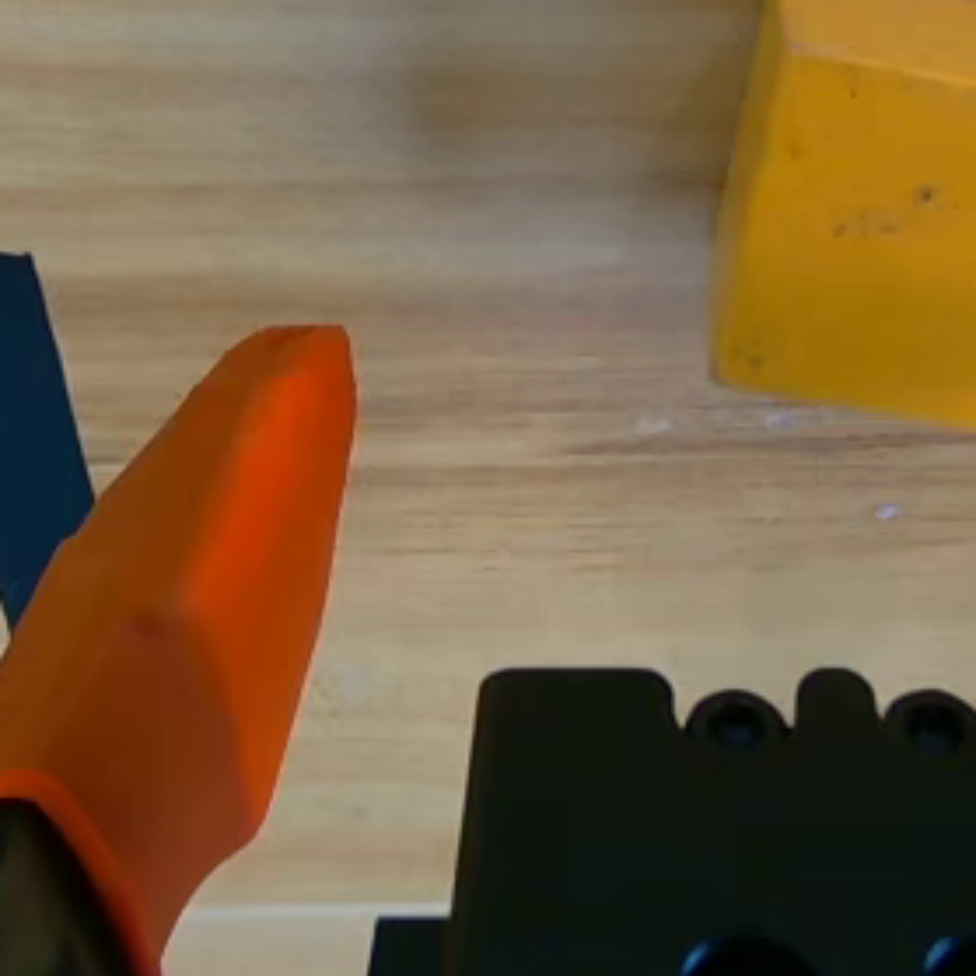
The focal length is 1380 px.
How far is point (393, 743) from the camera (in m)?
0.230
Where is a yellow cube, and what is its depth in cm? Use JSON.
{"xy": [925, 201], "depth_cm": 14.5}
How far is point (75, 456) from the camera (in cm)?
20.6
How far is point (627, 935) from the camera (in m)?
0.067
